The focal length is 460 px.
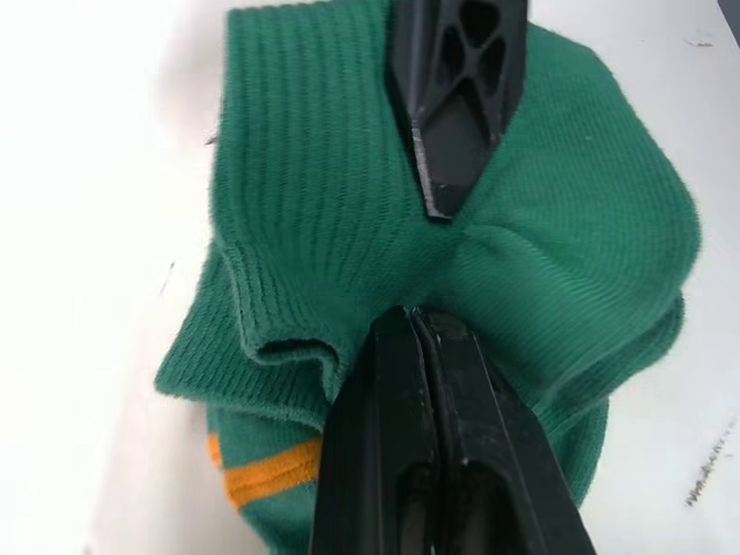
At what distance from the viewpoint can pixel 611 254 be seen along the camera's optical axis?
90 millimetres

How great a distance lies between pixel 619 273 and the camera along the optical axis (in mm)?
88

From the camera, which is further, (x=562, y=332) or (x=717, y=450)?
(x=717, y=450)

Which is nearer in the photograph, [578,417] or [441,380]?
[441,380]

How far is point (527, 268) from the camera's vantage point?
89 millimetres

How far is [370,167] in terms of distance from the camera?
90 mm

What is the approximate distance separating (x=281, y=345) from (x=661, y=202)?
0.08 m

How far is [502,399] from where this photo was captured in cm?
6.5

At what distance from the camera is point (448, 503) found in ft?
0.19

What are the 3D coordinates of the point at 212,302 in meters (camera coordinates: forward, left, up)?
(0.082, 0.029, -0.005)

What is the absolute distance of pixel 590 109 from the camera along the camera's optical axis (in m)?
0.10

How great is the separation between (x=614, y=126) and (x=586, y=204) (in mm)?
22

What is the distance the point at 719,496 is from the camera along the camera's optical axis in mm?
113

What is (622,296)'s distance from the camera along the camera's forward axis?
0.09m

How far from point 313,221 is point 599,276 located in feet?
0.18

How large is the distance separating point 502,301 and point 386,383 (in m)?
0.03

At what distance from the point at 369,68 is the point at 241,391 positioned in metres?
0.07

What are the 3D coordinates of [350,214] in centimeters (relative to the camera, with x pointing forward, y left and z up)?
(9.1, 0.4, 1.2)

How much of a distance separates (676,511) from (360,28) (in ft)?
0.45

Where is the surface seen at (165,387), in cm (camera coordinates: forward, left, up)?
(8.2, 3.7, -2.0)
